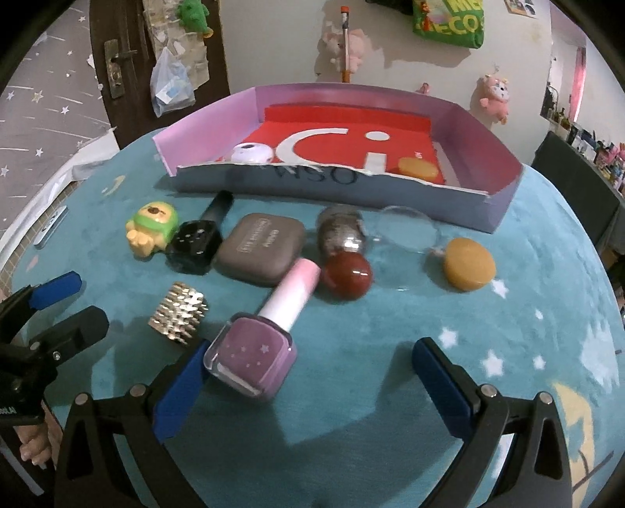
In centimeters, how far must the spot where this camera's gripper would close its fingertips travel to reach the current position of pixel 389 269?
5.9

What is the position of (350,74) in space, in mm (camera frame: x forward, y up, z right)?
(875, 967, 183)

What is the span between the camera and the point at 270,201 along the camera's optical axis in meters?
0.193

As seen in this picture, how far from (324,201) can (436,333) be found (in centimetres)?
13.0

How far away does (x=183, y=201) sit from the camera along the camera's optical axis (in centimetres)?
20.6

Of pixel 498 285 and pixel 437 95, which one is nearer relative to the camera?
pixel 498 285

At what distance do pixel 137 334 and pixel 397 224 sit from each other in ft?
0.569

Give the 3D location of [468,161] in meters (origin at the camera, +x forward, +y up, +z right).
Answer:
(0.213, 0.128, 0.181)

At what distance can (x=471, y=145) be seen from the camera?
203 mm

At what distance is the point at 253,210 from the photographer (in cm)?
18.6

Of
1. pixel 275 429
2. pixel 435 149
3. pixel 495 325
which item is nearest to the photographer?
pixel 275 429

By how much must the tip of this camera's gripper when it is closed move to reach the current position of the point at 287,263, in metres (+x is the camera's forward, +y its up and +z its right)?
(0.004, 0.041, -0.015)

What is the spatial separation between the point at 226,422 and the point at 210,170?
0.591 ft

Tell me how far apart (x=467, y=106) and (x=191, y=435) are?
4.674 ft

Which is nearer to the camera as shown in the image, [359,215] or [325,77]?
[359,215]

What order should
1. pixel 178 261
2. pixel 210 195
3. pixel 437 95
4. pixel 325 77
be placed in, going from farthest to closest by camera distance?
pixel 325 77 > pixel 437 95 > pixel 210 195 > pixel 178 261

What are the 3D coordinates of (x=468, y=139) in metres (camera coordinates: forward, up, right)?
(0.210, 0.157, 0.186)

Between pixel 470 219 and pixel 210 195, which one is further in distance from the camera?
pixel 210 195

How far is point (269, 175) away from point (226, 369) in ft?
0.451

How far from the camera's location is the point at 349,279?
0.392ft

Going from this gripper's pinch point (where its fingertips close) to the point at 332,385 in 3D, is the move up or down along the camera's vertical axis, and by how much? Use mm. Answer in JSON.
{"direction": "down", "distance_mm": 18}

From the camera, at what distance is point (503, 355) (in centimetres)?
10.2

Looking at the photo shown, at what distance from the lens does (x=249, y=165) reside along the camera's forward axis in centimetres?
16.0

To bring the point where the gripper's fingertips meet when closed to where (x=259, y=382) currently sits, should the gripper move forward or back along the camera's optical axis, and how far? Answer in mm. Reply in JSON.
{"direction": "back", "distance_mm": 39}

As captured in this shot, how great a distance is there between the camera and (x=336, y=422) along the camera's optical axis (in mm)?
93

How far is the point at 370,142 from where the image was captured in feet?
0.871

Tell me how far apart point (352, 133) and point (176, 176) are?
0.230 metres
